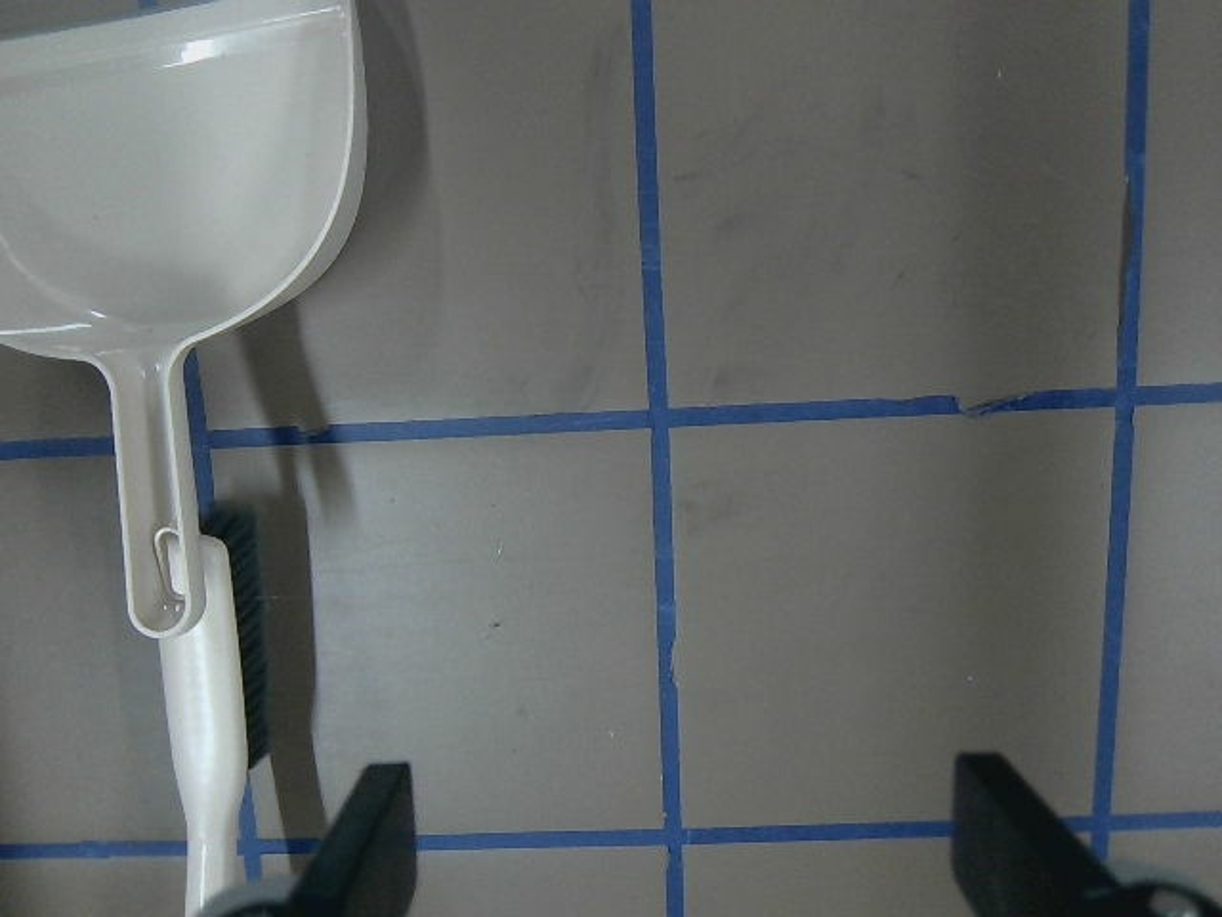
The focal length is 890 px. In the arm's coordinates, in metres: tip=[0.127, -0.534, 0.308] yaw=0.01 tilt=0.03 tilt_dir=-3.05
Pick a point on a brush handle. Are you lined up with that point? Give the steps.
Brush handle: at (201, 660)
Going straight down, the gripper lands at: (660, 510)
Gap right in the image: about -0.222 m
Gap up in the image: about -0.059 m
Image right, in the arm's axes = (cos(yaw), sin(yaw)) = (cos(0.01), sin(0.01)) = (1.000, 0.010)
Image up, in the arm's axes = (-sin(yaw), cos(yaw)) = (-0.010, 1.000)
Move = gap right * image right + gap up * image up = -0.222 * (1.000, 0.010) + (-0.059) * (-0.010, 1.000) = (-0.221, -0.061) m
Goal = tip + move = (0.127, -0.534) + (-0.221, -0.061) = (-0.094, -0.595) m
Length of the move = sqrt((-0.221)^2 + (-0.061)^2) = 0.229 m
Lined up (within 0.02 m)? 0.229 >= 0.02, so no
